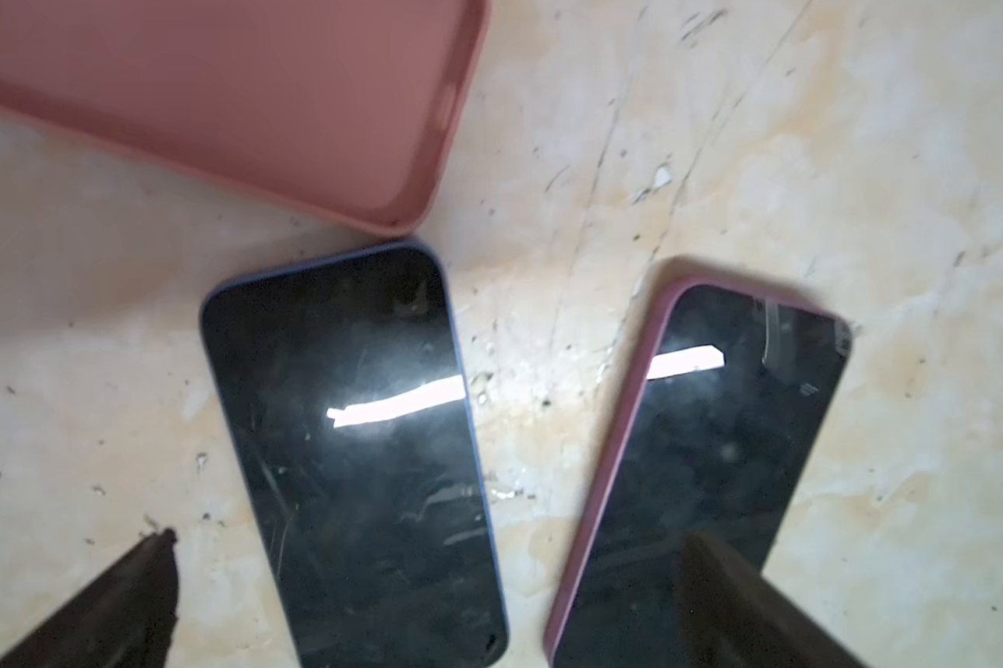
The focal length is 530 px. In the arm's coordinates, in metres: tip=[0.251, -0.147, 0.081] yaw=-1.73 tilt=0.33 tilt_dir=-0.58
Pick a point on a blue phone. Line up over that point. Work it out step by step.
Blue phone: at (357, 477)
Where the gripper would land: (391, 401)
Gap right in the picture ≈ -0.011 m
Gap up in the picture ≈ -0.024 m
Picture right, in the arm's axes = (cos(yaw), sin(yaw)) = (cos(-1.73), sin(-1.73)) = (-0.159, -0.987)
Picture up, in the arm's axes = (-sin(yaw), cos(yaw)) = (0.987, -0.159)
Move = gap right × picture right + gap up × picture up = -0.011 × (-0.159, -0.987) + (-0.024) × (0.987, -0.159) = (-0.022, 0.015) m
Goal = tip + move = (0.251, -0.147) + (-0.022, 0.015) = (0.229, -0.132) m
Length of the move = √((-0.022)² + 0.015²) = 0.027 m
Lined up before the move (within 0.02 m)? 0.027 ≥ 0.02, so no
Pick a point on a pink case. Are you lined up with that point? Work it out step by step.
Pink case: at (154, 40)
Where the gripper would land: (391, 401)
Gap right in the picture ≈ -0.063 m
Gap up in the picture ≈ 0.099 m
Picture right, in the arm's axes = (cos(yaw), sin(yaw)) = (cos(-1.73), sin(-1.73)) = (-0.159, -0.987)
Picture up, in the arm's axes = (-sin(yaw), cos(yaw)) = (0.987, -0.159)
Move = gap right × picture right + gap up × picture up = -0.063 × (-0.159, -0.987) + 0.099 × (0.987, -0.159) = (0.108, 0.046) m
Goal = tip + move = (0.251, -0.147) + (0.108, 0.046) = (0.359, -0.101) m
Length of the move = √(0.108² + 0.046²) = 0.117 m
Lined up (within 0.02 m)? 0.117 ≥ 0.02, so no
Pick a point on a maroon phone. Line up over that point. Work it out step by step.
Maroon phone: at (698, 485)
Where the gripper would land: (391, 401)
Gap right in the picture ≈ 0.107 m
Gap up in the picture ≈ -0.035 m
Picture right, in the arm's axes = (cos(yaw), sin(yaw)) = (cos(-1.73), sin(-1.73)) = (-0.159, -0.987)
Picture up, in the arm's axes = (-sin(yaw), cos(yaw)) = (0.987, -0.159)
Move = gap right × picture right + gap up × picture up = 0.107 × (-0.159, -0.987) + (-0.035) × (0.987, -0.159) = (-0.052, -0.100) m
Goal = tip + move = (0.251, -0.147) + (-0.052, -0.100) = (0.199, -0.247) m
Length of the move = √((-0.052)² + (-0.100)²) = 0.113 m
Lined up before the move (within 0.02 m)? 0.113 ≥ 0.02, so no
